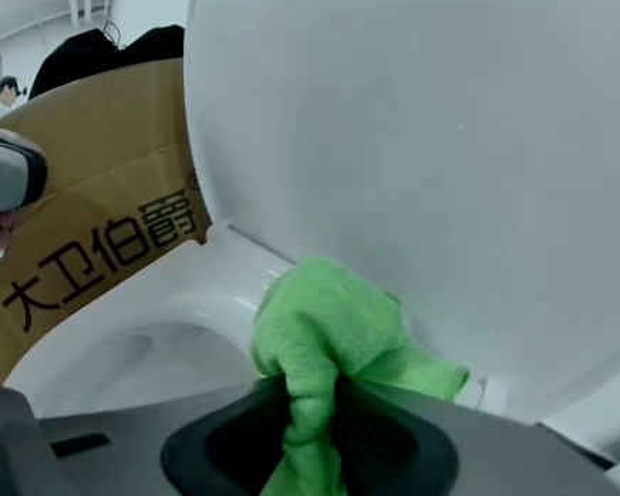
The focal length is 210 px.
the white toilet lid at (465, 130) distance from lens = 6.4 cm
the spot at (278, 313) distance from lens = 10.3 cm
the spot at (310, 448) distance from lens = 8.3 cm
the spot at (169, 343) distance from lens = 23.1 cm
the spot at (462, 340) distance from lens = 9.0 cm
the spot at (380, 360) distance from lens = 9.9 cm
